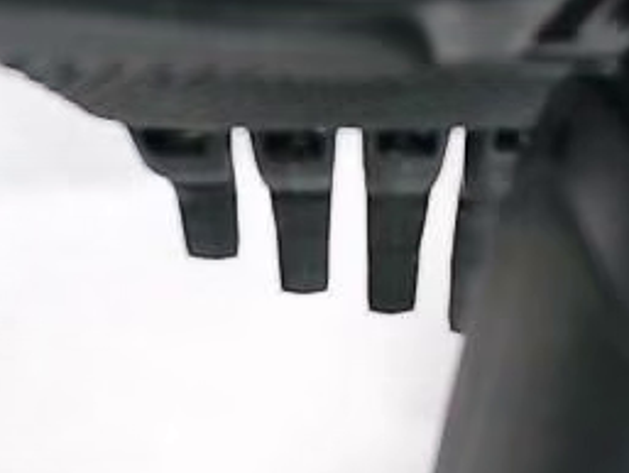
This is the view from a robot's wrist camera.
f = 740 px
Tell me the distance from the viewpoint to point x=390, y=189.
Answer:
About 15.2 cm.
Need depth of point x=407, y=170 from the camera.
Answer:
About 14.5 cm.
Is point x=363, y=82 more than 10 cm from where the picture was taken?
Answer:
No.
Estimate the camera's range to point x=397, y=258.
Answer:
About 17.8 cm.
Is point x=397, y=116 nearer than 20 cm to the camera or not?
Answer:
Yes.
